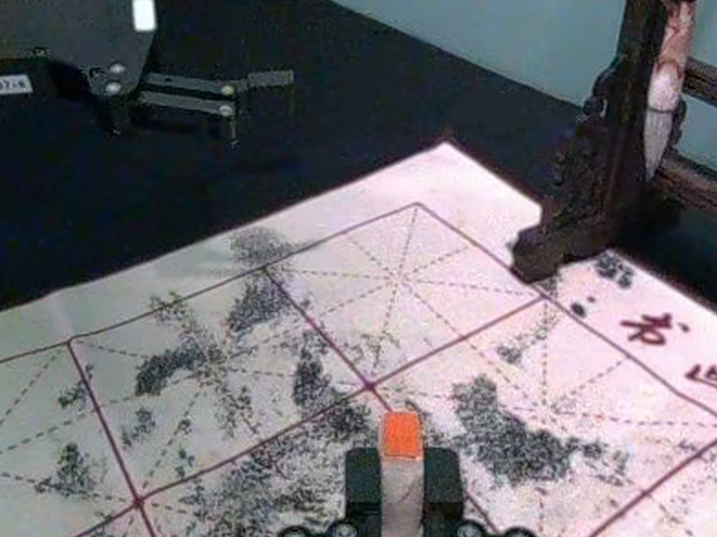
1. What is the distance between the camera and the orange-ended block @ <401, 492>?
The distance from the camera to the orange-ended block @ <401, 492> is 15.1 cm.
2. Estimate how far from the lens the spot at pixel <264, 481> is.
Looking through the camera, the spot at pixel <264, 481> is about 26.7 cm away.
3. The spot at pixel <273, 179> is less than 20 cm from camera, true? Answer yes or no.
No
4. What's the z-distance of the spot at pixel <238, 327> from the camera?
Seen from the camera, the spot at pixel <238, 327> lies at a depth of 33.3 cm.
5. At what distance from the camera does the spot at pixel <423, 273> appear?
Seen from the camera, the spot at pixel <423, 273> lies at a depth of 35.6 cm.
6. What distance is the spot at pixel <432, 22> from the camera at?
Along the camera's viewing axis, the spot at pixel <432, 22> is 58.5 cm out.
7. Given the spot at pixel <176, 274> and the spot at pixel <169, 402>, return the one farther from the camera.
Measured from the camera, the farther of the spot at pixel <176, 274> and the spot at pixel <169, 402> is the spot at pixel <176, 274>.
